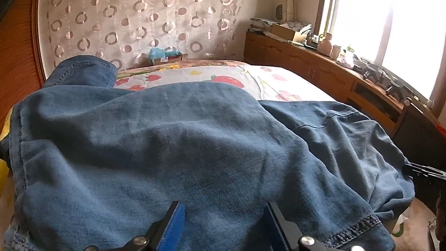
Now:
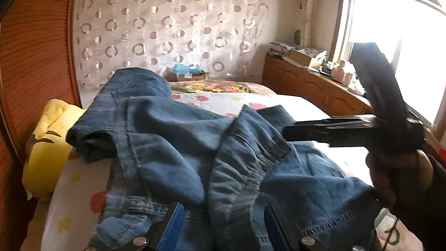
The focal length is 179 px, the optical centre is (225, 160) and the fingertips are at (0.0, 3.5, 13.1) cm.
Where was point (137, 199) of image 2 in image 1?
[17, 239]
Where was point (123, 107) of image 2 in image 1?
[17, 111]
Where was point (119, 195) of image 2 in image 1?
[13, 230]
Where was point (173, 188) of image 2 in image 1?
[41, 227]
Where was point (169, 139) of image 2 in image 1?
[60, 142]
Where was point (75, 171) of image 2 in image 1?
[9, 192]
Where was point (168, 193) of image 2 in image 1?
[37, 233]
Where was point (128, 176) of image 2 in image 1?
[18, 204]
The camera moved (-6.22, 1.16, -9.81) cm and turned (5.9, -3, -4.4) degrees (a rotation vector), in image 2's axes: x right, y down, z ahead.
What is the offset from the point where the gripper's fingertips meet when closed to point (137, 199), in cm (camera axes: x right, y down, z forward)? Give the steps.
Same point in image 1: (17, 239)
Lens distortion: too large to triangulate
Depth by eye ≈ 14.3 cm
Right of the camera ≈ -7.8 cm
Down from the camera ≈ 3.5 cm
Offset = (right, down, depth) - fingertips = (-7.8, 3.5, 14.3) - (0.0, 3.5, 13.1) = (-7.8, 0.0, 1.2) cm
Between the fingers? no
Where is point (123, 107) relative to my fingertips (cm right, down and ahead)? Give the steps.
Same point in image 1: (17, 111)
Lens distortion: too large to triangulate
Depth by eye ≈ 18.7 cm
Right of the camera ≈ -12.5 cm
Down from the camera ≈ -6.5 cm
Offset = (right, down, depth) - fingertips = (-12.5, -6.5, 18.7) - (0.0, 3.5, 13.1) = (-12.5, -10.0, 5.6) cm
Between the fingers? no
